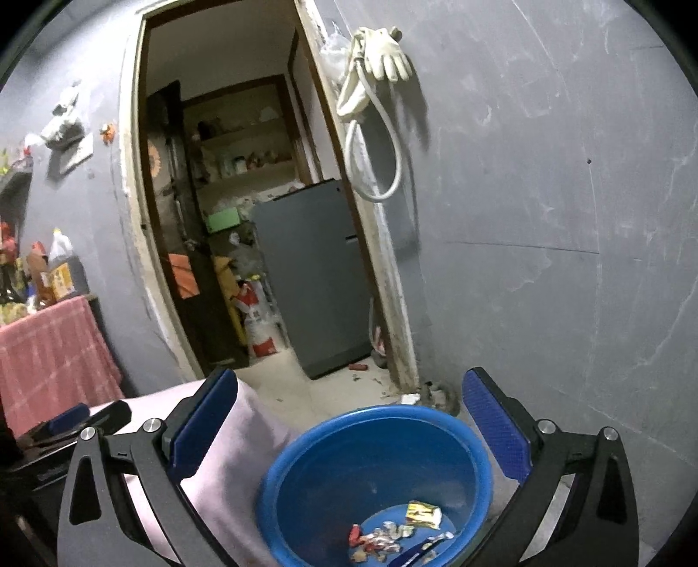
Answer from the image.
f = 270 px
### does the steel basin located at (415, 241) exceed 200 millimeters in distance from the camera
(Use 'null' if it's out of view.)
null

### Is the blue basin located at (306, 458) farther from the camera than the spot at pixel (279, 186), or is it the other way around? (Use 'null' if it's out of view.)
The spot at pixel (279, 186)

